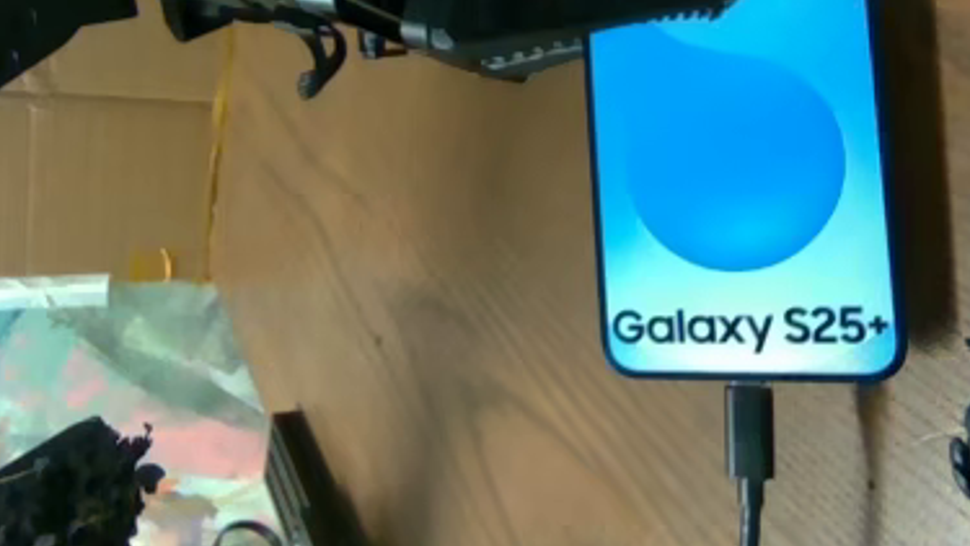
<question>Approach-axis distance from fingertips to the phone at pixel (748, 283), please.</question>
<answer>10.4 cm</answer>
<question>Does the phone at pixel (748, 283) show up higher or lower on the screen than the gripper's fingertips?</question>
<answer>higher</answer>
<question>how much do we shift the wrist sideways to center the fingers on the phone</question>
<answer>right: 5.7 cm</answer>
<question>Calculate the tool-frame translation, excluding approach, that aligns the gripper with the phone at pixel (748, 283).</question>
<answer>right: 5.7 cm, down: 4.3 cm</answer>
